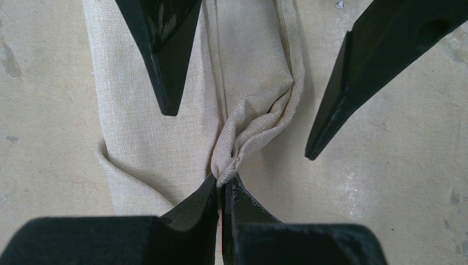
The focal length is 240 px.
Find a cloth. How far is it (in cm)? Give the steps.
Pixel: (160, 151)
Edge pixels: (98, 109), (302, 90)
Size in pixels = √((302 − 98)² + (109 − 90)²) = 205 px
Actual size ≈ 15.3 cm
Distance from the camera = focal length × actual size / size in pixels = 240 × 15.3 / 205 = 17.9 cm
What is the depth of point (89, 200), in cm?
19.3
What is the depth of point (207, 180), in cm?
12.8
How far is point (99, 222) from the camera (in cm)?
3.4
